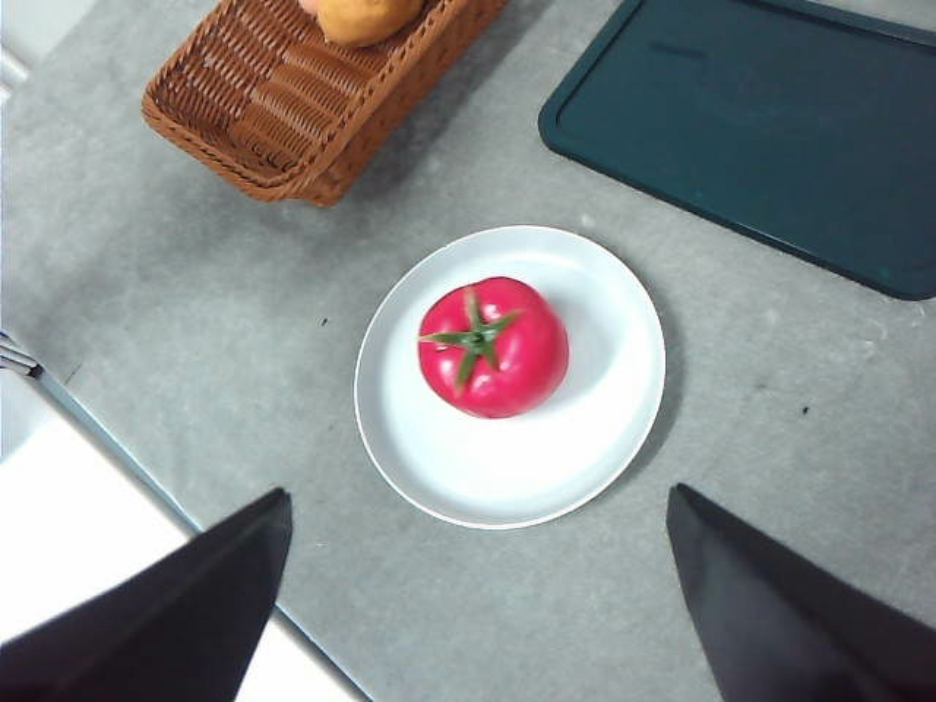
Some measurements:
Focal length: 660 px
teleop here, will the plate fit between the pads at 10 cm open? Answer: No.
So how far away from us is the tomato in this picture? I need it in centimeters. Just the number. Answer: 34.6
